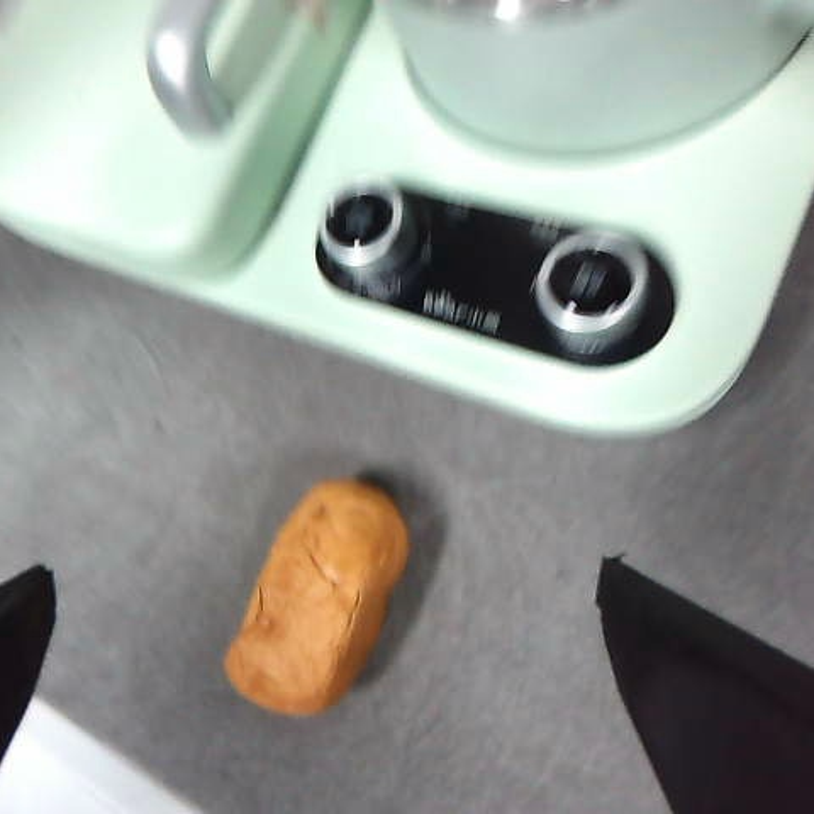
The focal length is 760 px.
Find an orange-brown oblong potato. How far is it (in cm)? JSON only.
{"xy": [336, 560], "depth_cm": 28.2}
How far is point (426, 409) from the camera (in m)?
0.331
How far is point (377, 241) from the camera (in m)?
0.276
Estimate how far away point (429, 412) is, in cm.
33.0
